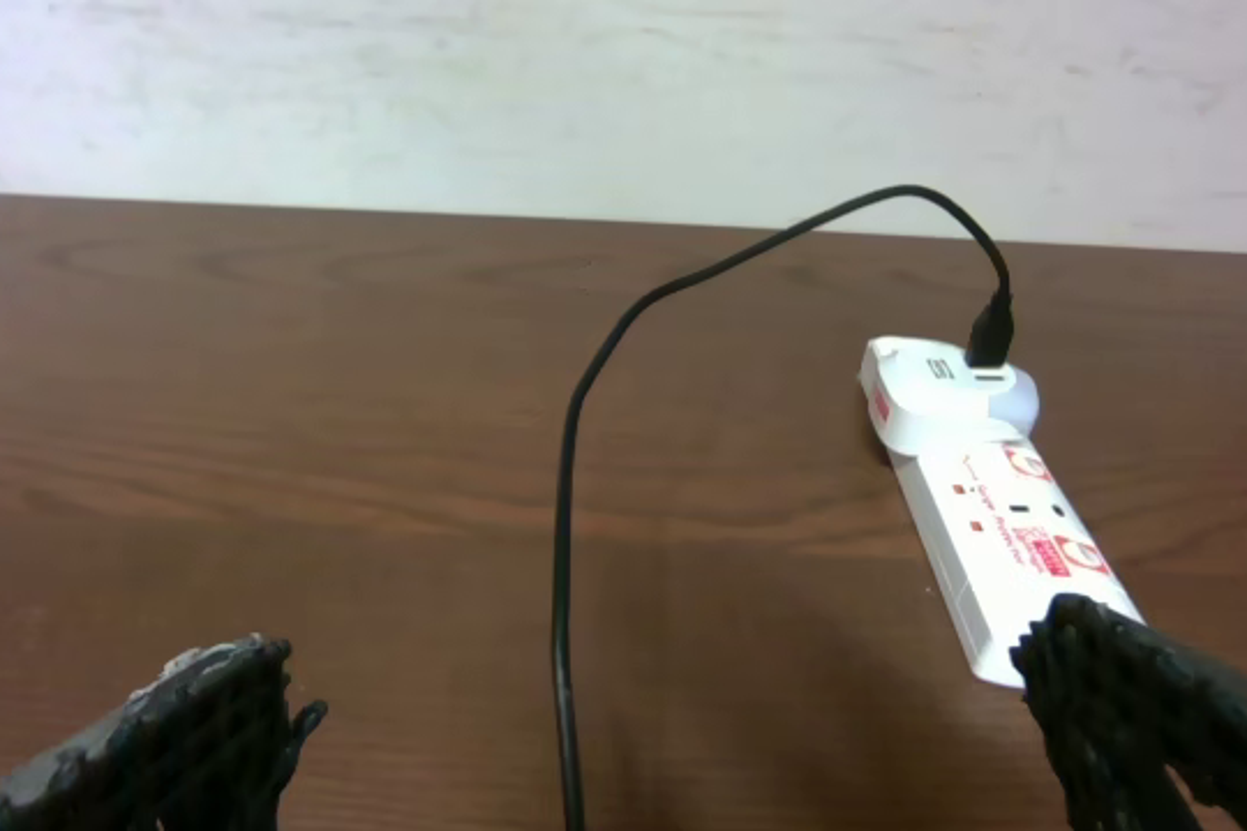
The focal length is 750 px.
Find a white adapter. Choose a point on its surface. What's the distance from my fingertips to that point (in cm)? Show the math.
Where the fingertips would meet: pixel (631, 687), depth ≈ 9.5 cm
White adapter: pixel (1005, 538), depth ≈ 28.4 cm
Forward = object depth − fingertip depth = 28.4 − 9.5 = 18.9 cm
Right of the fingertips ≈ 14.2 cm
Down from the fingertips ≈ 1.3 cm
Straight-line distance = √(forward² + right² + down²) = √(18.9² + 14.2² + 1.3²) = 23.7 cm
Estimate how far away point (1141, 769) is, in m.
0.076
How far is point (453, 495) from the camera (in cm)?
34.2
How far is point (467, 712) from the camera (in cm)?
25.4
